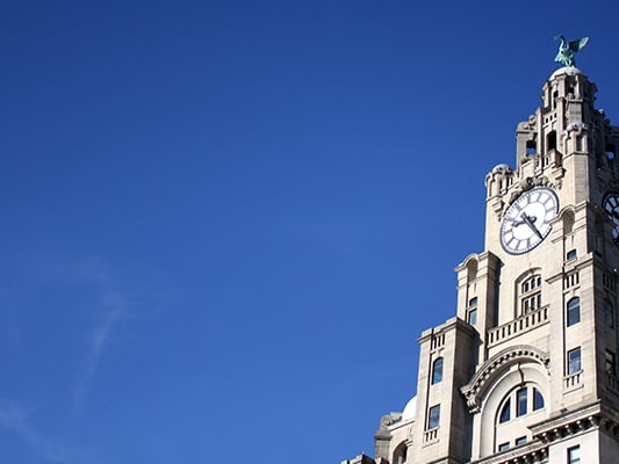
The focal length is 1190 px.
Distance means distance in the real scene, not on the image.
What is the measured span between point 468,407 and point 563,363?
825cm

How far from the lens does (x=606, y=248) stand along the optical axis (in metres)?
76.0

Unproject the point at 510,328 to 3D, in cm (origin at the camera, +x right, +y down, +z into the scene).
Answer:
(1292, 623, 7573)

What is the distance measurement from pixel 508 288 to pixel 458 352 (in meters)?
6.07

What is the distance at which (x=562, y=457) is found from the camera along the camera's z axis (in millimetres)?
64622

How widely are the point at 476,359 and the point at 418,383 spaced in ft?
13.7

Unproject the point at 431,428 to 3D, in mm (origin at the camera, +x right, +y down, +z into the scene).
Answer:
(7705, 12427, 74565)

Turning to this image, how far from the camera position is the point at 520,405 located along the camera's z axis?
72290 mm

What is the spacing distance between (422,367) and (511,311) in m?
6.99

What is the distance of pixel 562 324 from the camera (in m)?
70.8

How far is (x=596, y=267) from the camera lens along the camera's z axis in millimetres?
71301

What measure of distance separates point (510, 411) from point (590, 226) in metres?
13.1

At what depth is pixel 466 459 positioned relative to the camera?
7242cm

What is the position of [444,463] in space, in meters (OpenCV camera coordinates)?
(8.13, 13.98, 71.23)

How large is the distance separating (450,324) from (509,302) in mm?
4285

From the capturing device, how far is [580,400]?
66072 millimetres

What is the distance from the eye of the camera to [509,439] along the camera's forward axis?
71.3 m

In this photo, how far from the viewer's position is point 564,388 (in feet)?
222
